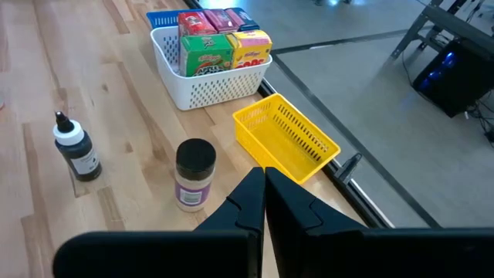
### If a printed copy of the photo were rotated by 180 degrees once, where would the black dropper bottle at (72, 140) be, right or left?
Right.

### To swap the dark-lidded jar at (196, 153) and the black dropper bottle at (72, 140), which way should someone at the camera slide the dark-lidded jar, right or left?
Left.

